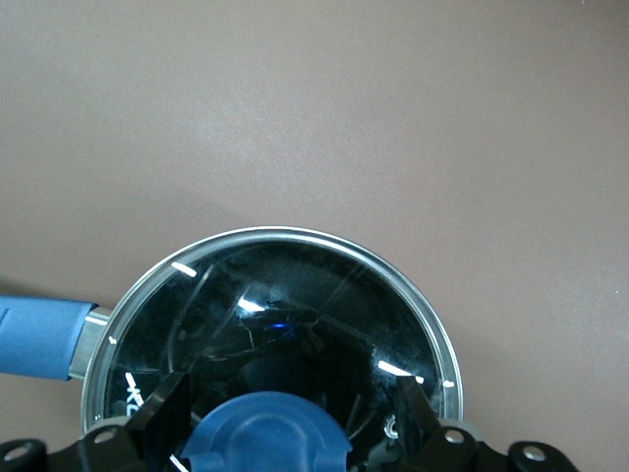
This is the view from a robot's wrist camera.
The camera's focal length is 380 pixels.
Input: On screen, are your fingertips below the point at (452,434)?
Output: No.
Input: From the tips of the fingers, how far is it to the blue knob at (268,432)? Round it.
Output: From the fingertips, the distance to the blue knob at (268,432) comes to 3 cm.
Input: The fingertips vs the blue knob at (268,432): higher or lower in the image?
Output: The fingertips are higher in the image.
